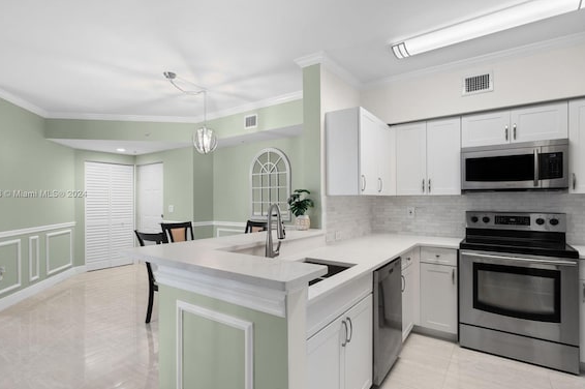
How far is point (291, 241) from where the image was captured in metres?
2.47

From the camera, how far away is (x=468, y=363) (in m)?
2.58

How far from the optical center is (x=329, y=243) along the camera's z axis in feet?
10.1

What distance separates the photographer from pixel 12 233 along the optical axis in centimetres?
400

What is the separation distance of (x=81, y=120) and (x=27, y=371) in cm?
385

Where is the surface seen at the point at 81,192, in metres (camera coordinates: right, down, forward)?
(-3.93, -0.03, 5.63)

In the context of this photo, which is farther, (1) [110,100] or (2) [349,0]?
(1) [110,100]

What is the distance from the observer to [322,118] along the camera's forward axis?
3.02m

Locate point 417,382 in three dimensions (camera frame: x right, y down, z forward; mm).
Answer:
(922, 1392, 2313)

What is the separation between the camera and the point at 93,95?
162 inches

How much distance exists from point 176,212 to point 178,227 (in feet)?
7.12

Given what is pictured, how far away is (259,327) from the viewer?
1219 mm

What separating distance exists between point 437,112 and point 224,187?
369cm

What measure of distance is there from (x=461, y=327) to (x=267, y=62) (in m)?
3.15

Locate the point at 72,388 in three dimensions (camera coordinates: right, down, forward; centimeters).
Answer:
(-159, 140, 219)

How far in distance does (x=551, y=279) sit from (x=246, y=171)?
164 inches

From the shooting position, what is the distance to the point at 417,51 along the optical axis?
9.42 feet

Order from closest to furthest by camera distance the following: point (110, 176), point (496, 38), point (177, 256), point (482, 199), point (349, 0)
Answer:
1. point (177, 256)
2. point (349, 0)
3. point (496, 38)
4. point (482, 199)
5. point (110, 176)

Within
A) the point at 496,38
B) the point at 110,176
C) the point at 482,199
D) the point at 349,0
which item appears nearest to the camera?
the point at 349,0

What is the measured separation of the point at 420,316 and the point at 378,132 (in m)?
1.89

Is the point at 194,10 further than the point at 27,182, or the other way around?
the point at 27,182

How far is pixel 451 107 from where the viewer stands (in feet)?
10.6

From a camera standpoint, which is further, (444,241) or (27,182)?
(27,182)
